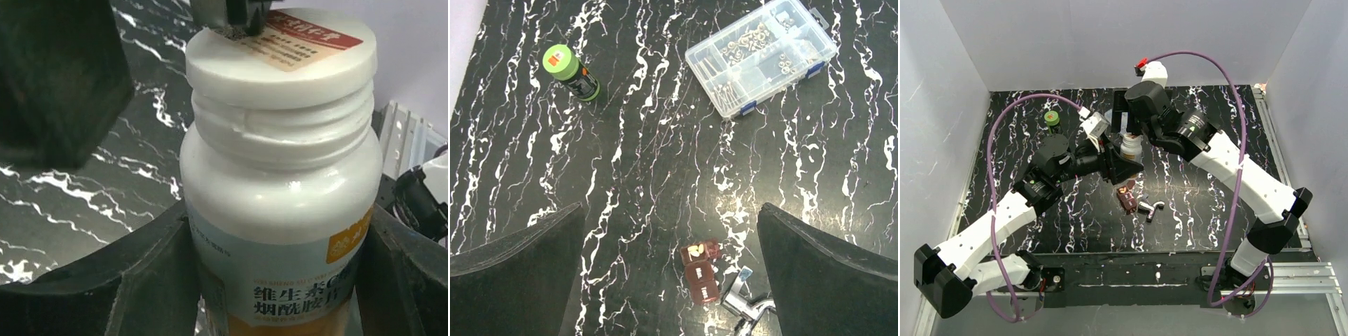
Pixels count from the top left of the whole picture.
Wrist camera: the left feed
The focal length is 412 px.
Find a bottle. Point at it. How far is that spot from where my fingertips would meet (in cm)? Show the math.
Where the fingertips would meet: at (277, 199), depth ≈ 14.9 cm
Bottle: at (280, 195), depth ≈ 8.4 cm
Ahead = object depth - fingertip depth = 8.4 - 14.9 = -6.5 cm
Right of the fingertips ≈ 0.2 cm
Down from the fingertips ≈ -0.9 cm
Distance = sqrt(ahead^2 + right^2 + down^2) = sqrt((-6.5)^2 + 0.2^2 + (-0.9)^2) = 6.6 cm
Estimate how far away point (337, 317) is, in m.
0.116
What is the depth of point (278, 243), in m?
0.088
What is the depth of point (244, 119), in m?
0.076
